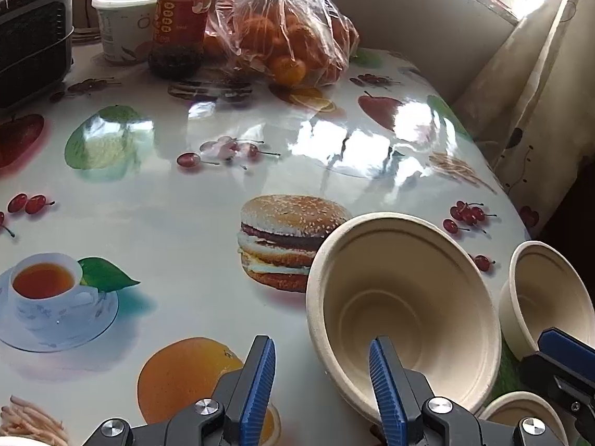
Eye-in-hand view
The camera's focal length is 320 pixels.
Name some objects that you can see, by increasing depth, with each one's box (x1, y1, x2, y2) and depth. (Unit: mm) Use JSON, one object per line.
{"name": "orange fruit", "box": [137, 337, 243, 424], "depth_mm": 159}
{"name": "beige paper bowl", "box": [306, 213, 501, 423], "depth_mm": 214}
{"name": "orange fruit", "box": [237, 16, 278, 53], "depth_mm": 284}
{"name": "orange fruit", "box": [204, 33, 224, 59], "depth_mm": 295}
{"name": "orange fruit", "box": [287, 24, 325, 69], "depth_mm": 299}
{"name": "orange fruit", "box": [268, 55, 307, 88], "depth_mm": 309}
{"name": "orange fruit", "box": [318, 60, 344, 85], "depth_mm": 336}
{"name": "orange fruit", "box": [330, 16, 349, 52], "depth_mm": 337}

